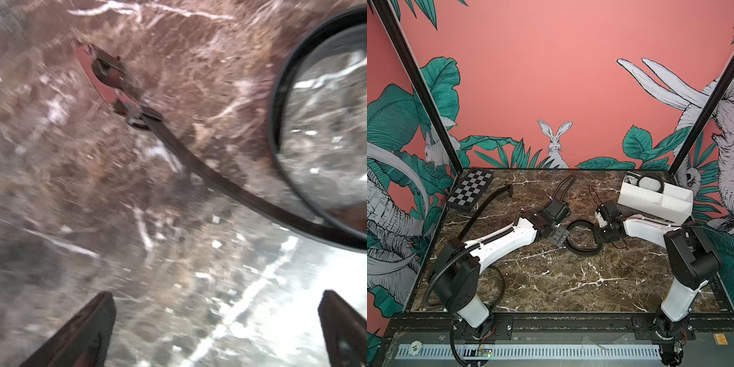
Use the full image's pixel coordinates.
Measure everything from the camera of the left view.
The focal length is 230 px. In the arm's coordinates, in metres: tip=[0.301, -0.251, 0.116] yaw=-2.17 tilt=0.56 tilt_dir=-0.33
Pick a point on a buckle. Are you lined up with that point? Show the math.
Buckle: at (105, 71)
Spot straight below the gripper: (235, 244)
Offset right in the image ~ -0.120 m
Offset up in the image ~ 0.149 m
Image right, in the arm's axes = (cos(yaw), sin(yaw)) = (cos(-2.17), sin(-2.17)) = (-0.564, -0.826)
Image up, in the arm's axes = (-sin(yaw), cos(yaw)) = (0.826, -0.564)
Move = offset right * image right + offset up * image up = -0.120 * (-0.564, -0.826) + 0.149 * (0.826, -0.564) = (0.191, 0.015) m
Target = tip + move = (0.301, -0.251) + (0.191, 0.015) = (0.492, -0.236) m
Length of the move = sqrt(0.191**2 + 0.015**2) = 0.192 m
Lined up (within 0.02 m)? 0.192 >= 0.02, so no
